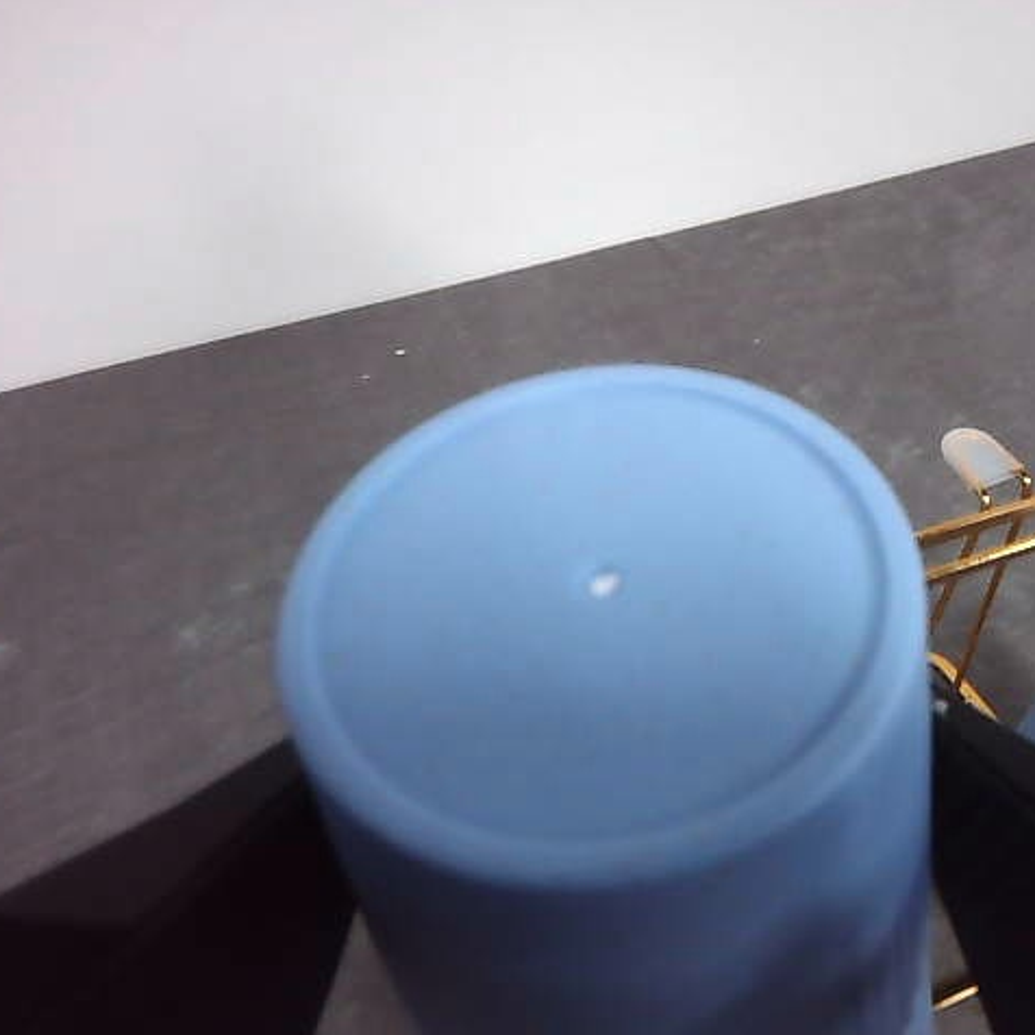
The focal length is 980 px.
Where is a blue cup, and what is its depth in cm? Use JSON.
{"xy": [603, 631], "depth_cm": 8.6}
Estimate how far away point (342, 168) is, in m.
0.566
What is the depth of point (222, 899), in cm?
8.7
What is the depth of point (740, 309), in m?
0.630
